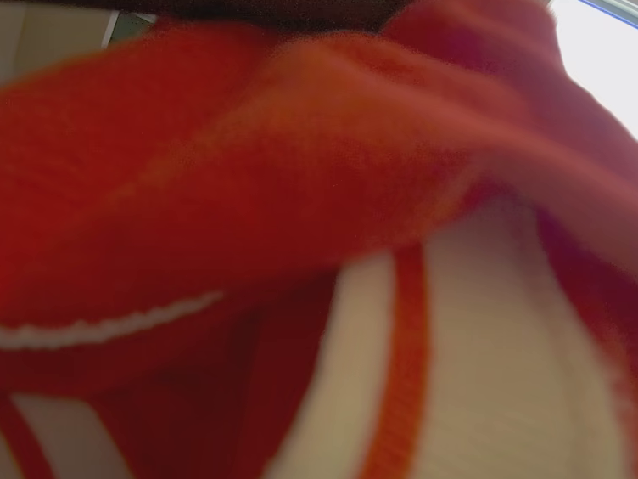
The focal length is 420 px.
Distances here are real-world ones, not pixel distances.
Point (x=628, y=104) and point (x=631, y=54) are 34 centimeters apart.
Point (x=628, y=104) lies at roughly 318 centimeters from the camera.
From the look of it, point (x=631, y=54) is 316 centimeters from the camera.
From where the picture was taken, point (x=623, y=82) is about 319 centimeters away.
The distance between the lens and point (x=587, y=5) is 325 centimeters.
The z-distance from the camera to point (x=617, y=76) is 320 centimeters.
